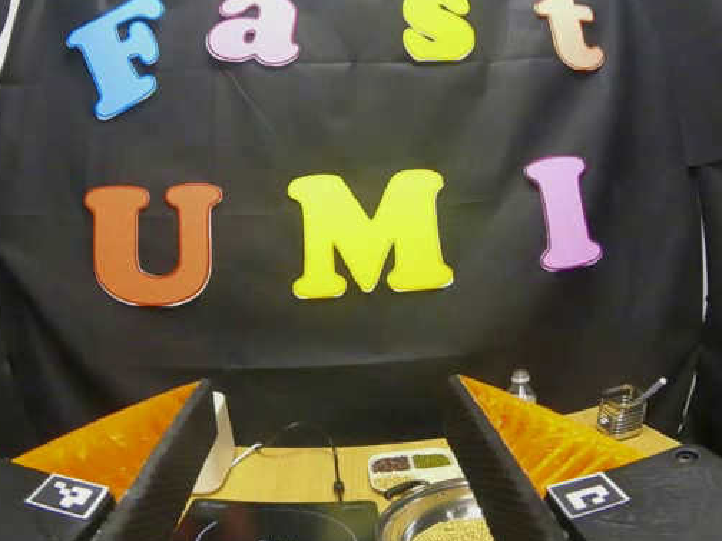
Need depth of the spot at 492,67 from the camera.
The range from the camera to the spot at 492,67 is 96.8cm.
Distance of the spot at 430,171 from the lens?
From the lens, the spot at 430,171 is about 97.0cm away.
What's the depth of the spot at 29,264 in this frame?
The spot at 29,264 sits 84.4cm from the camera.
